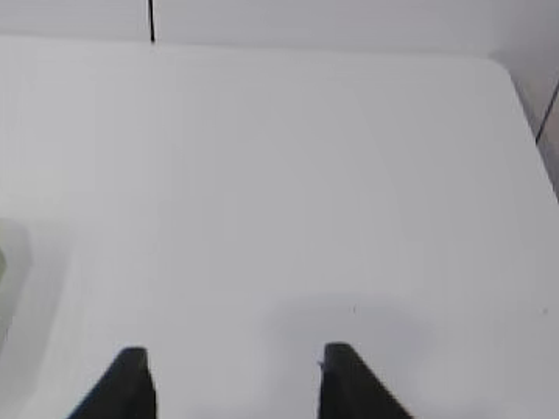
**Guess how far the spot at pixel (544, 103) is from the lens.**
774 mm

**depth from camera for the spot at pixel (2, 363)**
480 mm

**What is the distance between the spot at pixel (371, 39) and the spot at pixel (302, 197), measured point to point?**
206 mm

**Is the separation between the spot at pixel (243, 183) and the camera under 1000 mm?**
Yes

